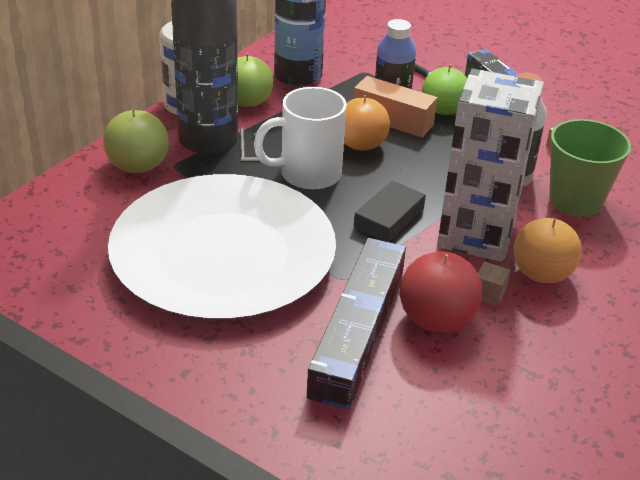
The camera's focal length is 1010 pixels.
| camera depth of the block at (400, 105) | 129 centimeters |
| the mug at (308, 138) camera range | 116 centimeters |
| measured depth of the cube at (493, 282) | 104 centimeters |
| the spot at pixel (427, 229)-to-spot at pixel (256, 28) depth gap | 67 centimeters |
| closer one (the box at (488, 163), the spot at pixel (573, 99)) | the box at (488, 163) |
